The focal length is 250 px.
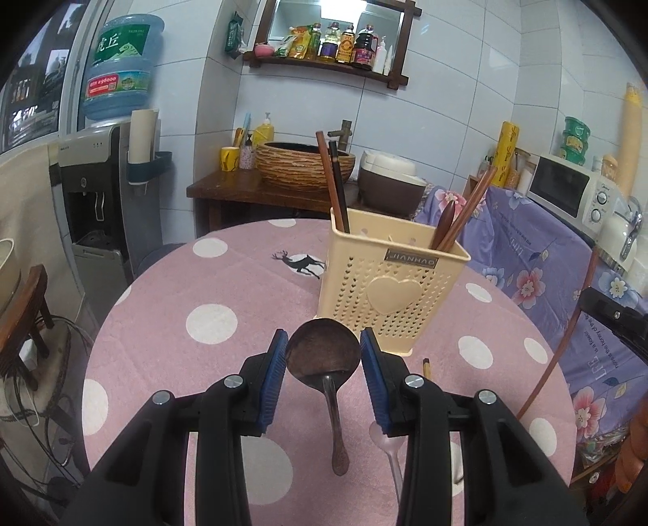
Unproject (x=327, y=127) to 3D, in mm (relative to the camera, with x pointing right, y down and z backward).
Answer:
(14, -688, -1046)

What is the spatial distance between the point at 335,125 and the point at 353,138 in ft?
0.37

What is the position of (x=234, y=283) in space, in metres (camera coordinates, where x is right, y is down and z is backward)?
(-0.138, 0.019, -0.363)

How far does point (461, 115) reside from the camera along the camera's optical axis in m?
0.97

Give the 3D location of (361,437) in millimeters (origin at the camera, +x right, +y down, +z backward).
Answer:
(35, 162, -201)

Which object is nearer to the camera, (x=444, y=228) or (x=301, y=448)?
(x=301, y=448)

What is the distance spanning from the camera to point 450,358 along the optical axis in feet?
1.00

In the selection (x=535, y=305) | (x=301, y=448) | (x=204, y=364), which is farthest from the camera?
(x=535, y=305)

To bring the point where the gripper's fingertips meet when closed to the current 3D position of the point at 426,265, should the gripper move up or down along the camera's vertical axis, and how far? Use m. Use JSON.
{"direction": "up", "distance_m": 0.040}

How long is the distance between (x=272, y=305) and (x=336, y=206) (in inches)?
6.85

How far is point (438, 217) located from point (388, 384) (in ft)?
2.76

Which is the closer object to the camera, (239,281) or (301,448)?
(301,448)

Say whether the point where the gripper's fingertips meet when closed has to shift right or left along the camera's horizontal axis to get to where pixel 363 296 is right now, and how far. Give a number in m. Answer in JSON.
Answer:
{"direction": "right", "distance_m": 0.038}

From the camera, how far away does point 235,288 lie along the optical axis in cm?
35.5

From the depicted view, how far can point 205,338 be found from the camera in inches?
10.55

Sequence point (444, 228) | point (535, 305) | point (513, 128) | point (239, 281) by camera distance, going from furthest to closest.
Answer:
point (513, 128), point (535, 305), point (239, 281), point (444, 228)

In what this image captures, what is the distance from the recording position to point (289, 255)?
1.512 feet

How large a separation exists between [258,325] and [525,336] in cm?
49.5

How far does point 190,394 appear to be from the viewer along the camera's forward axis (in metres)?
0.20

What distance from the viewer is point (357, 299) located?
0.24 metres

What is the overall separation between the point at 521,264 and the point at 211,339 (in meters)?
1.01

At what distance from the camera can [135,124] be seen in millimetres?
457

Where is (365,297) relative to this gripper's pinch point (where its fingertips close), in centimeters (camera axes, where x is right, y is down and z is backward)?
(4.1, -0.9, -11.2)

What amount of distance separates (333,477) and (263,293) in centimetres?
26.6

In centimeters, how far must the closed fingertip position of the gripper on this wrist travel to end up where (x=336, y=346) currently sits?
2.2

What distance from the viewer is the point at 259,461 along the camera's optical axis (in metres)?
0.17

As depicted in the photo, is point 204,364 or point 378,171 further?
point 378,171
